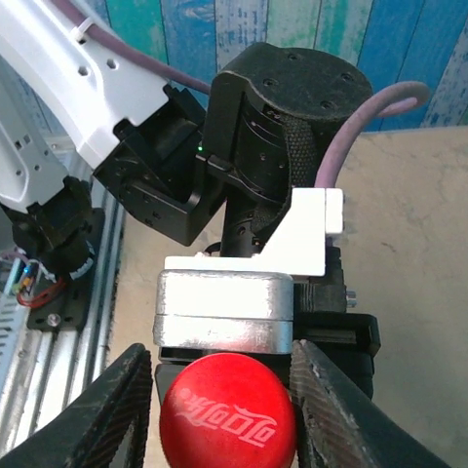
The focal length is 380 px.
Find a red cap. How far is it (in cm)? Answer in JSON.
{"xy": [227, 416], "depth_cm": 8.0}
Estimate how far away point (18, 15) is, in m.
0.21
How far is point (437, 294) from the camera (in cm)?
47.1
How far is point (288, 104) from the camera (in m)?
0.16
